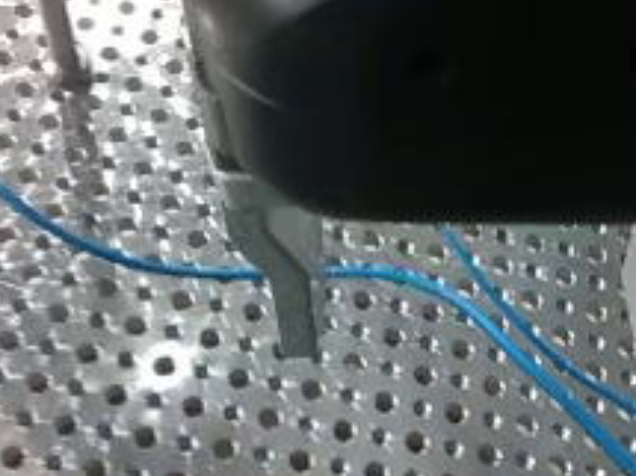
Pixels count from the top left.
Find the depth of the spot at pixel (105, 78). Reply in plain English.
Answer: The distance from the camera to the spot at pixel (105, 78) is 412 millimetres.
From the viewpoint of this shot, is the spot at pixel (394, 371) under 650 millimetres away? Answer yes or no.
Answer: Yes
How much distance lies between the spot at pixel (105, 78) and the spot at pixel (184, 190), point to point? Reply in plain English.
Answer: The distance of the spot at pixel (105, 78) from the spot at pixel (184, 190) is about 67 millimetres.
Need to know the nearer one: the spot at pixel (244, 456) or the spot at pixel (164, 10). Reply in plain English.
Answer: In the depth comparison of the spot at pixel (244, 456) and the spot at pixel (164, 10), the closer one is the spot at pixel (244, 456).
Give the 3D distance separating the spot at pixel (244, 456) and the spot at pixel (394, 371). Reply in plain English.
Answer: Measured point to point, the spot at pixel (244, 456) and the spot at pixel (394, 371) are 68 millimetres apart.
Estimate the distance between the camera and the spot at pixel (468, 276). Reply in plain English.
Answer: From the viewpoint of this photo, the spot at pixel (468, 276) is 375 millimetres away.
